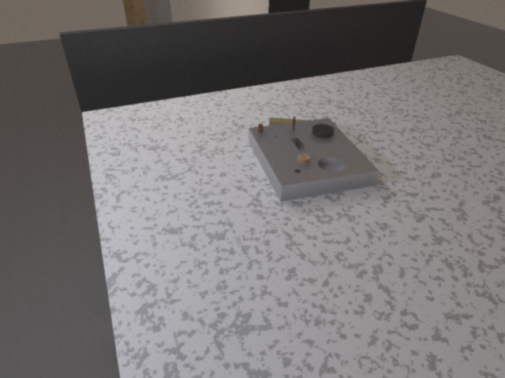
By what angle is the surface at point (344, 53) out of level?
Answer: 90°
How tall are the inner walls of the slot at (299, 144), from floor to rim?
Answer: 1.5 cm
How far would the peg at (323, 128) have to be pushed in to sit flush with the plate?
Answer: 0.7 cm
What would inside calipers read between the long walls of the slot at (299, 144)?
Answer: 1.4 cm
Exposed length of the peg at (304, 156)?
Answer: 0.7 cm
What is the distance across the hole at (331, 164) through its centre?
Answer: 4.1 cm
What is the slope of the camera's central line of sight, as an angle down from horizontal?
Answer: 37°
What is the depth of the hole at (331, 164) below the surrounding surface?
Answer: 1.0 cm
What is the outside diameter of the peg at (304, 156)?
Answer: 1.8 cm
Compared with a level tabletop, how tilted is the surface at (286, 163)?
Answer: 0°
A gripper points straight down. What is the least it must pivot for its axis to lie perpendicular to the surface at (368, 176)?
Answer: 90°
